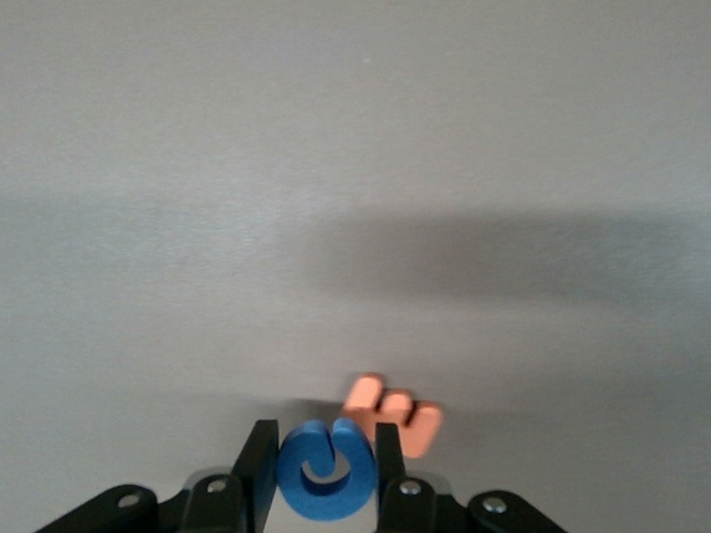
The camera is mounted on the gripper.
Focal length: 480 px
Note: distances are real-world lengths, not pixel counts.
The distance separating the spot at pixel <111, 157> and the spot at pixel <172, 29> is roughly 5.2 cm.
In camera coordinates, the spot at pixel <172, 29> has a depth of 17.5 cm.
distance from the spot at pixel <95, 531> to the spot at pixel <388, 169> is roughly 13.3 cm
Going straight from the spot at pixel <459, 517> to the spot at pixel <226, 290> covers 11.1 cm.
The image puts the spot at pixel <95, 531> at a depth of 9.7 cm.
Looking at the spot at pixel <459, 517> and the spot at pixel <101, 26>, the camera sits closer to the spot at pixel <459, 517>.
